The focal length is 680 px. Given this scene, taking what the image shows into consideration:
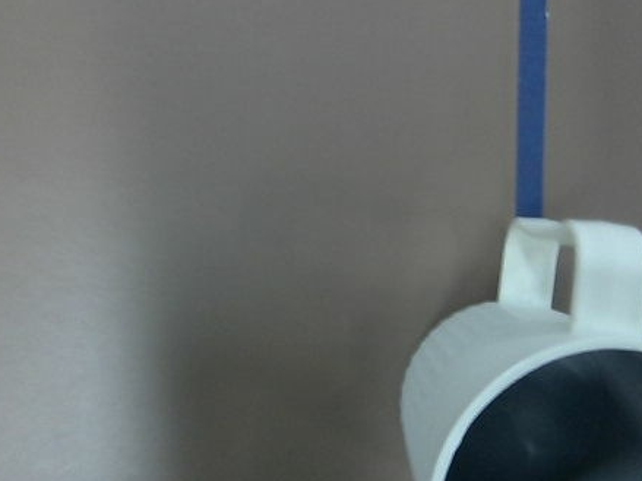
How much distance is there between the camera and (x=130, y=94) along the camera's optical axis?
23.6cm

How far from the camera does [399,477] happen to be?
0.241 meters

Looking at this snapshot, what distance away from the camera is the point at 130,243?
239 millimetres

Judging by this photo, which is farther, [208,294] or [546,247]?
[208,294]

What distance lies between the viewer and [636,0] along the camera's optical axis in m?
0.229

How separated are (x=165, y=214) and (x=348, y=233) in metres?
0.063

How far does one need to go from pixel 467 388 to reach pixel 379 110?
114 millimetres

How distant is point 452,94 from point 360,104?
3.2 cm

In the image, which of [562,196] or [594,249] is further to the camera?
[562,196]

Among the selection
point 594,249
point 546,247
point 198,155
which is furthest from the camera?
point 198,155

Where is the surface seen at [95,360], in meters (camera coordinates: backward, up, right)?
(-0.242, -0.042, -0.079)

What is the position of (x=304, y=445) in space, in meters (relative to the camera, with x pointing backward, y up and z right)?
(-0.242, -0.074, -0.006)

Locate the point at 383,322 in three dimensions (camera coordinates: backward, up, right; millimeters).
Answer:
(-238, -29, 22)

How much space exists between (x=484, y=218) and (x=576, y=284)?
8.5 centimetres

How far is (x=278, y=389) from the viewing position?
241 millimetres

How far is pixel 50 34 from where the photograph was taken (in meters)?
0.236

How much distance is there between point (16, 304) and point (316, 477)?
0.122 m

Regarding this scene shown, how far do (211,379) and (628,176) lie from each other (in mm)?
163

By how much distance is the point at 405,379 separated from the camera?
0.767 ft

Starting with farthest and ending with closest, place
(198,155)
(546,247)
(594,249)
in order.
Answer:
(198,155) → (546,247) → (594,249)

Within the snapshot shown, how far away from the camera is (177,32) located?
0.234 meters

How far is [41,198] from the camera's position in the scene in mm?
239
